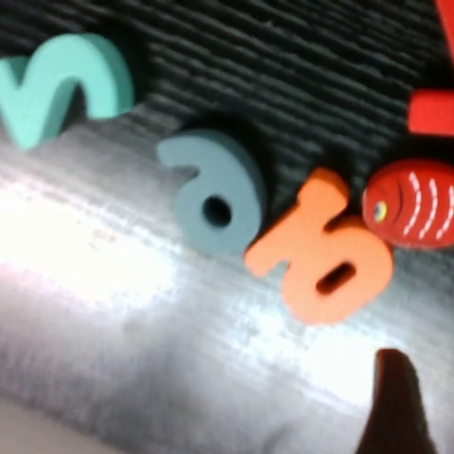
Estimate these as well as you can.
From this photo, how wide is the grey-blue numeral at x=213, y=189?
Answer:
About 30 millimeters across.
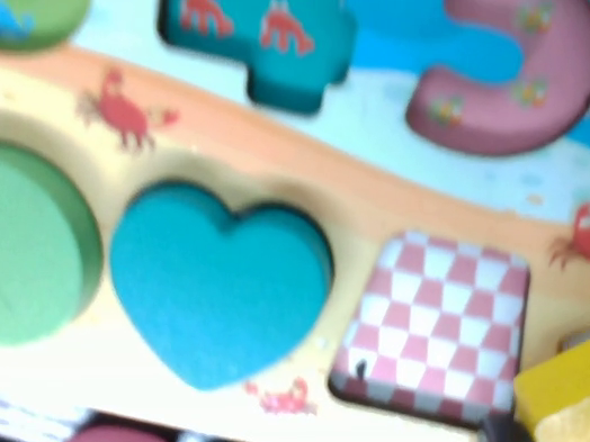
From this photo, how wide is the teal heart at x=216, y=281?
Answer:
About 32 millimeters across.
